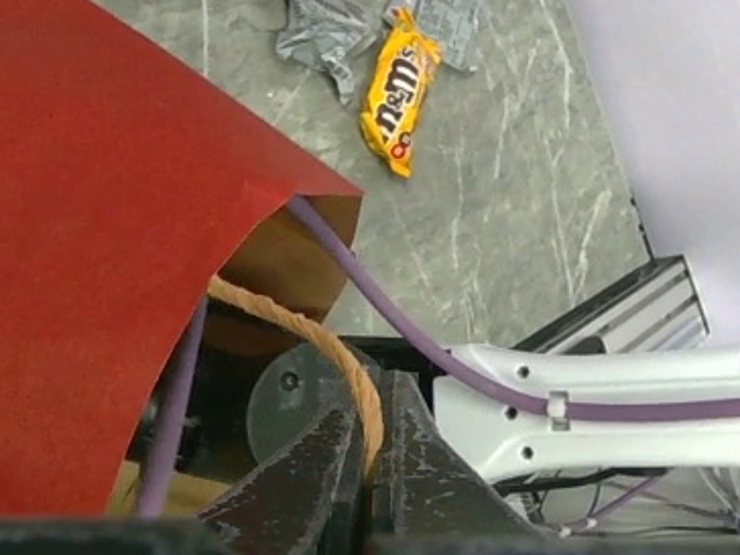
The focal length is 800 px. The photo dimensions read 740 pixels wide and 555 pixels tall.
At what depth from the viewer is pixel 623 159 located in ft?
2.835

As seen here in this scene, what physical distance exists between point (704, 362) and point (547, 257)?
0.423m

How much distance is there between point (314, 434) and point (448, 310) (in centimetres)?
53.1

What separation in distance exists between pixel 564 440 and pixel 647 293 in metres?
0.531

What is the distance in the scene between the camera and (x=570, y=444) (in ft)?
1.052

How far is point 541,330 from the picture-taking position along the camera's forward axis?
0.701 meters

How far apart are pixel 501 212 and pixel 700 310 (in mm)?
322

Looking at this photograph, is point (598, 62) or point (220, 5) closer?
point (220, 5)

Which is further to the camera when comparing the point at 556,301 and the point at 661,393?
the point at 556,301

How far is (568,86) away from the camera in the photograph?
2.570 ft

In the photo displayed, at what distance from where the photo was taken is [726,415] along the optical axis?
0.293 meters

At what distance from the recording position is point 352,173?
1.958ft

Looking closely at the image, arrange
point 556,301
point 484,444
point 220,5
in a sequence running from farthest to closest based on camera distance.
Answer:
point 556,301 > point 220,5 > point 484,444

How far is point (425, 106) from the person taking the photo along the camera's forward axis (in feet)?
2.148

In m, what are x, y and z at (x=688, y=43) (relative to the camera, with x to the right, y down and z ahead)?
(0.317, -0.233, 0.775)

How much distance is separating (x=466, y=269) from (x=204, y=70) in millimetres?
259

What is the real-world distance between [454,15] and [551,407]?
17.80 inches

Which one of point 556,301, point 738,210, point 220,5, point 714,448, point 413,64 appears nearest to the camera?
point 714,448

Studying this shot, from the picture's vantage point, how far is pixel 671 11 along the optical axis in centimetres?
77.6

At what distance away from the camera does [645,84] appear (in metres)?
0.821

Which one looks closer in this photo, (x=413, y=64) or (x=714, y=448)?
(x=714, y=448)

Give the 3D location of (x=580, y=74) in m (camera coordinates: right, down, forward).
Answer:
(0.214, -0.206, 0.799)

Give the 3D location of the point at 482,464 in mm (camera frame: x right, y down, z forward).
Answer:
(48, 78, 330)
